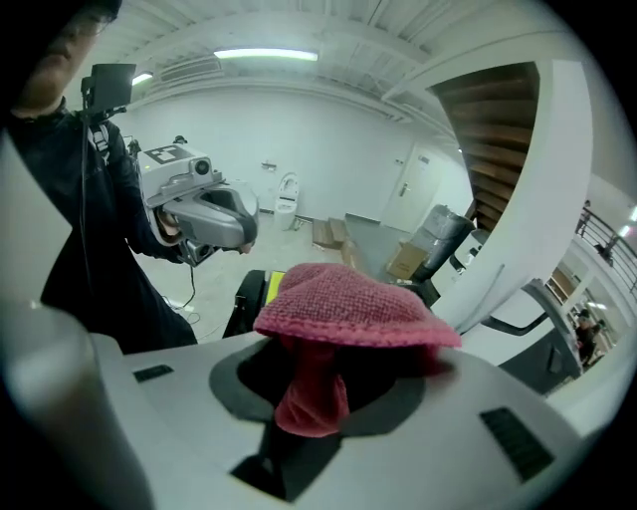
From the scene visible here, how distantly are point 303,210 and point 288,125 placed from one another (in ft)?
5.845

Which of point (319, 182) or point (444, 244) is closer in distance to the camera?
point (444, 244)

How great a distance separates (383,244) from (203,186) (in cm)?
299.1

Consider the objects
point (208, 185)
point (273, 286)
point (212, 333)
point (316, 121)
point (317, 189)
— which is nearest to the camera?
point (208, 185)

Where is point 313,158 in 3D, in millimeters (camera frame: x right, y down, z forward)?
(-79, -1856, 2687)

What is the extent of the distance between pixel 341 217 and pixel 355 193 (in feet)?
2.090

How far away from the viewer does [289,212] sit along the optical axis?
2785mm

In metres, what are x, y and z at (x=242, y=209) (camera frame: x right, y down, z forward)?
(-0.068, -0.039, 0.126)

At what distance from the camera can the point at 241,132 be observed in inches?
89.50

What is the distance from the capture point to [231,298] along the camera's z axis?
1.503 meters

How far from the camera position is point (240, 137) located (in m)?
2.328

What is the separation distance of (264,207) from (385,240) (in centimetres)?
273.6

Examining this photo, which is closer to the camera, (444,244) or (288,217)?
(444,244)

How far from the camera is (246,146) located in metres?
2.445

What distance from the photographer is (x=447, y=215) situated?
5.317ft

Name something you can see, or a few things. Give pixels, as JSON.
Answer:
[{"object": "bunched pink cloth", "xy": [349, 304]}]

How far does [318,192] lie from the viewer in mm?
3101

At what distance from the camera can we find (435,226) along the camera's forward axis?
1796 millimetres
